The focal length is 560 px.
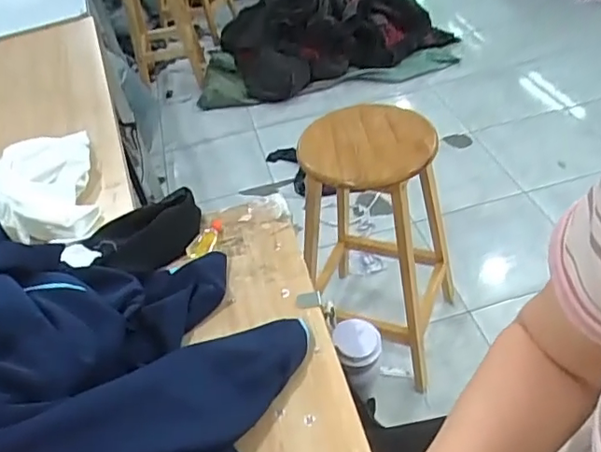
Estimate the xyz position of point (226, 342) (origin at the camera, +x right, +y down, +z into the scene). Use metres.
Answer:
(-0.079, 0.124, 0.600)

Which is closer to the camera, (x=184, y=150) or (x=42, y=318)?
(x=42, y=318)

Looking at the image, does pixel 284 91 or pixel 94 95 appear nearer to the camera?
pixel 94 95

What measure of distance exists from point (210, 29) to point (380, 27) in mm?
930

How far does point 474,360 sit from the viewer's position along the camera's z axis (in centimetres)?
142.6

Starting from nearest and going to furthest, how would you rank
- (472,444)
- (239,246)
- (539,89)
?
(472,444) → (239,246) → (539,89)

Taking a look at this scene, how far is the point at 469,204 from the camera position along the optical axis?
1.773 metres

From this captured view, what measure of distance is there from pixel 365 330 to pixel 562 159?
1.434m

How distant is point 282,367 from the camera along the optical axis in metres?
0.577

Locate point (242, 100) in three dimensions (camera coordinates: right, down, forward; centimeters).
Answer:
(-25.8, -55.4, 248.8)

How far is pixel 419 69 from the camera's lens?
7.526 ft

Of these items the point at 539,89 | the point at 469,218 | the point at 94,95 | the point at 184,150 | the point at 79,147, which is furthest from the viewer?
the point at 184,150

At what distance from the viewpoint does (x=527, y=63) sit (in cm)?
218.4

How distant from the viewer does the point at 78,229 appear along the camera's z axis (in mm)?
866

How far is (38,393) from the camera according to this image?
0.441m

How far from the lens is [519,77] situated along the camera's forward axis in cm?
217.3

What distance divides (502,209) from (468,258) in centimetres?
23.1

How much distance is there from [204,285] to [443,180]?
1.313 metres

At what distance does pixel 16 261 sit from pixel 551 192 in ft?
5.283

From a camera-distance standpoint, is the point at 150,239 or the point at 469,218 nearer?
the point at 150,239

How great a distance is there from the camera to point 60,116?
1.291 meters

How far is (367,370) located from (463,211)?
1.134 meters

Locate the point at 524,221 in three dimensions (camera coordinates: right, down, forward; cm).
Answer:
(67.1, -1.3, 168.5)
